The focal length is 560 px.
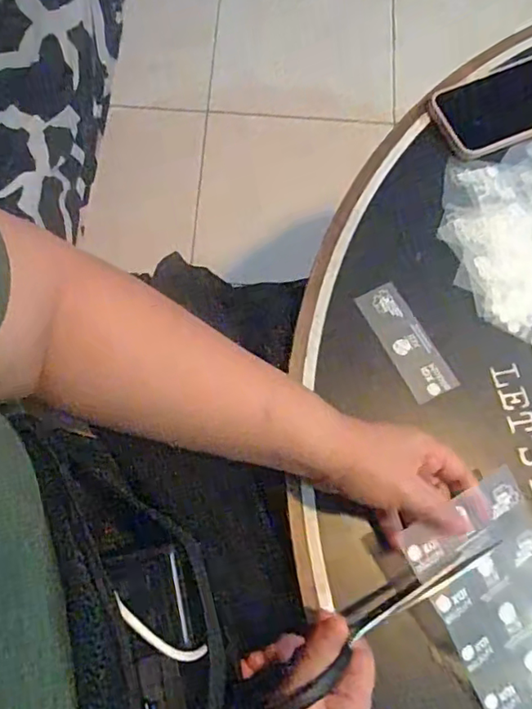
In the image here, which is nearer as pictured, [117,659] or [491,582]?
[117,659]

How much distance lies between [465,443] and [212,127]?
3.474 ft

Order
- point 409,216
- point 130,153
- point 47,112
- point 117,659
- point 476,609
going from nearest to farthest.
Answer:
1. point 117,659
2. point 476,609
3. point 409,216
4. point 47,112
5. point 130,153

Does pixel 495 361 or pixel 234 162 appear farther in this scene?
pixel 234 162

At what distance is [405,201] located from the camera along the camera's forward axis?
0.520 m

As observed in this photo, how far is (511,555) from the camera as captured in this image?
1.389ft

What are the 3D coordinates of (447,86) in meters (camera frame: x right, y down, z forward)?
(0.171, -0.260, 0.565)

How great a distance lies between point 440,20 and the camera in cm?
166.6

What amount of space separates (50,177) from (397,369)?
741mm

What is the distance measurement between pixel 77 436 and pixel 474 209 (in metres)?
0.400

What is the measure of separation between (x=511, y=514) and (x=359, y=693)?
0.170 metres

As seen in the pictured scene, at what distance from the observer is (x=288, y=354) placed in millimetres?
474

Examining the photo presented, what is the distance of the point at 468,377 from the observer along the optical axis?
0.477m

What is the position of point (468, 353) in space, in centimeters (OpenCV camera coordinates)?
(16.4, -0.1, 48.4)

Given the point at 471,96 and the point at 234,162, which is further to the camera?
the point at 234,162

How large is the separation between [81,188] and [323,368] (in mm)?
812

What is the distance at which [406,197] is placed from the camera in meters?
0.522

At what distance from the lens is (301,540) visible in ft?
1.413

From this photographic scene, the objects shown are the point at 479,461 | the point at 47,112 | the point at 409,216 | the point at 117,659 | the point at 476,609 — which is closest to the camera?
the point at 117,659

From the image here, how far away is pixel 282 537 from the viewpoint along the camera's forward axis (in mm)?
422

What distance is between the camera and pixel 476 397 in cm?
47.2

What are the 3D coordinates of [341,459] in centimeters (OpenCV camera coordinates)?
(4.6, 6.8, 36.9)

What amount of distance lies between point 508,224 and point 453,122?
0.376 feet
